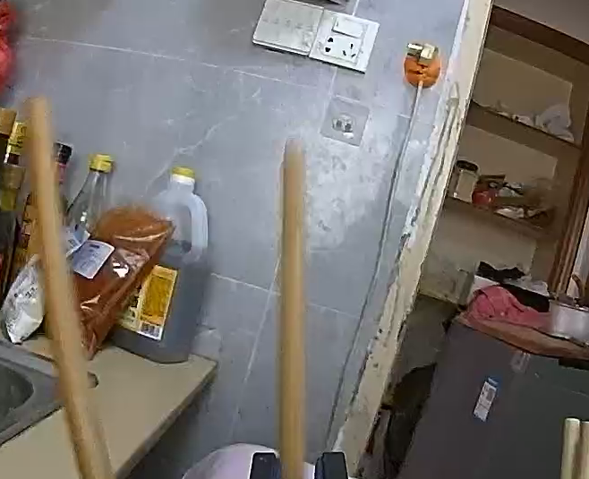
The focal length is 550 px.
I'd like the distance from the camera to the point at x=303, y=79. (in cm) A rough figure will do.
approximately 78 cm
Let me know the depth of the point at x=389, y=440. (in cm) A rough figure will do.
approximately 173 cm
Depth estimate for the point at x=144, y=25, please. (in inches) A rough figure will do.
approximately 31 in
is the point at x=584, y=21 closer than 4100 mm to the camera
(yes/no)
yes
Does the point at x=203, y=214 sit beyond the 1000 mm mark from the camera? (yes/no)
no
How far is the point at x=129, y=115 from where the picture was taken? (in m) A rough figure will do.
approximately 0.79 m
